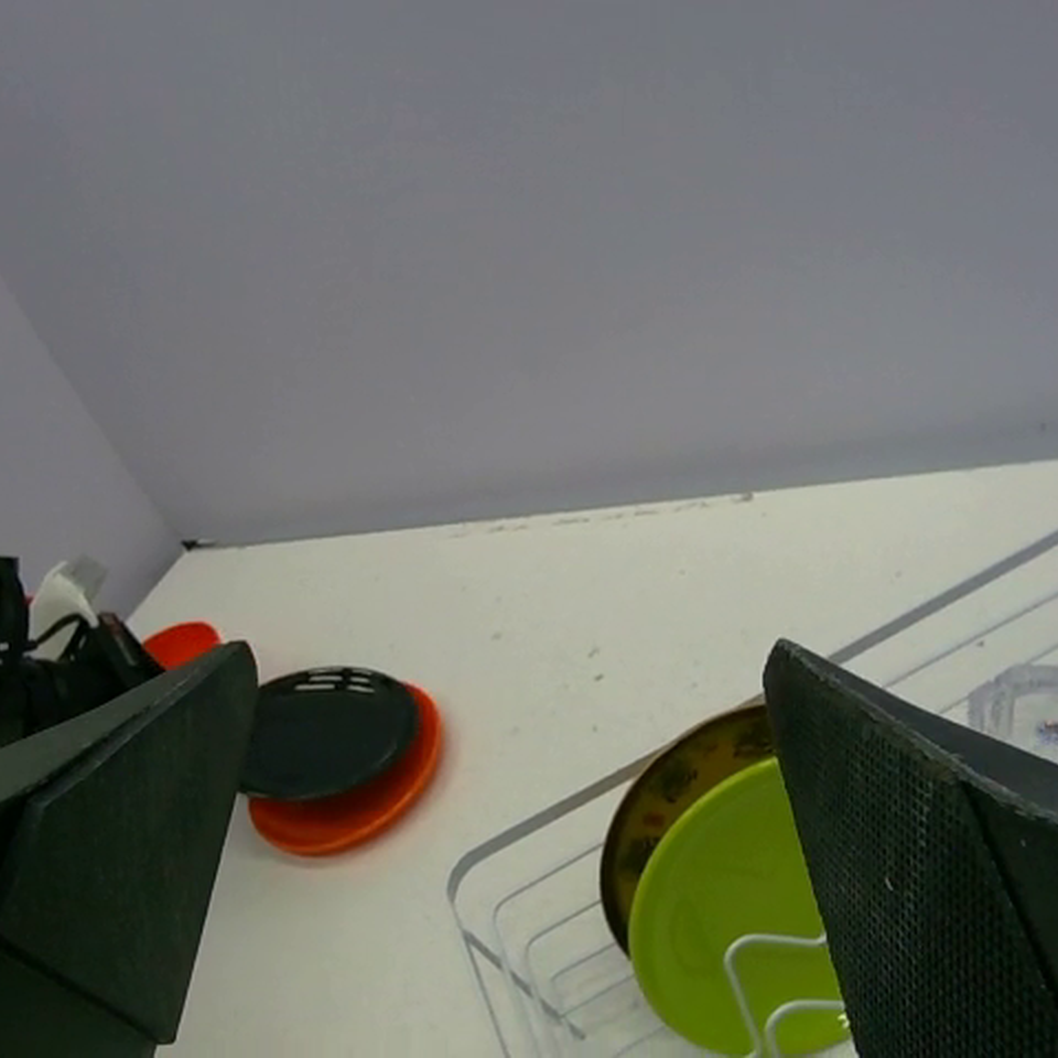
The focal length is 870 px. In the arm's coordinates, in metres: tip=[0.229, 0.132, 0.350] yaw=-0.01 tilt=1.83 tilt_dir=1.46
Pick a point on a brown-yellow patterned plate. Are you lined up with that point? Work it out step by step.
Brown-yellow patterned plate: pixel (726, 743)
Where the gripper would land if lowered straight down: below the image
Error right in the image ≈ 0.023 m
Error up in the image ≈ 0.157 m
Image right, in the arm's axes = (cos(yaw), sin(yaw)) = (cos(-0.01), sin(-0.01)) = (1.000, -0.010)
Image up, in the arm's axes = (-sin(yaw), cos(yaw)) = (0.010, 1.000)
Move = error right × image right + error up × image up = 0.023 × (1.000, -0.010) + 0.157 × (0.010, 1.000) = (0.025, 0.157) m
Goal = tip + move = (0.229, 0.132) + (0.025, 0.157) = (0.254, 0.289) m
Length of the move = √(0.025² + 0.157²) = 0.159 m
Lined up (within 0.02 m)? 0.159 ≥ 0.02, so no
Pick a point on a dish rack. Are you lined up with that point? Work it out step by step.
Dish rack: pixel (554, 979)
Where the gripper would land if lowered straight down: below the image
Error right in the image ≈ -0.100 m
Error up in the image ≈ 0.135 m
Image right, in the arm's axes = (cos(yaw), sin(yaw)) = (cos(-0.01), sin(-0.01)) = (1.000, -0.010)
Image up, in the arm's axes = (-sin(yaw), cos(yaw)) = (0.010, 1.000)
Move = error right × image right + error up × image up = -0.100 × (1.000, -0.010) + 0.135 × (0.010, 1.000) = (-0.099, 0.136) m
Goal = tip + move = (0.229, 0.132) + (-0.099, 0.136) = (0.130, 0.268) m
Length of the move = √((-0.099)² + 0.136²) = 0.168 m
Lined up (within 0.02 m)? 0.168 ≥ 0.02, so no
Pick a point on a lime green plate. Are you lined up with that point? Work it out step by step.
Lime green plate: pixel (726, 871)
Where the gripper would land if lowered straight down: below the image
Error right in the image ≈ 0.010 m
Error up in the image ≈ 0.105 m
Image right, in the arm's axes = (cos(yaw), sin(yaw)) = (cos(-0.01), sin(-0.01)) = (1.000, -0.010)
Image up, in the arm's axes = (-sin(yaw), cos(yaw)) = (0.010, 1.000)
Move = error right × image right + error up × image up = 0.010 × (1.000, -0.010) + 0.105 × (0.010, 1.000) = (0.011, 0.105) m
Goal = tip + move = (0.229, 0.132) + (0.011, 0.105) = (0.240, 0.237) m
Length of the move = √(0.011² + 0.105²) = 0.106 m
Lined up (within 0.02 m)? 0.106 ≥ 0.02, so no
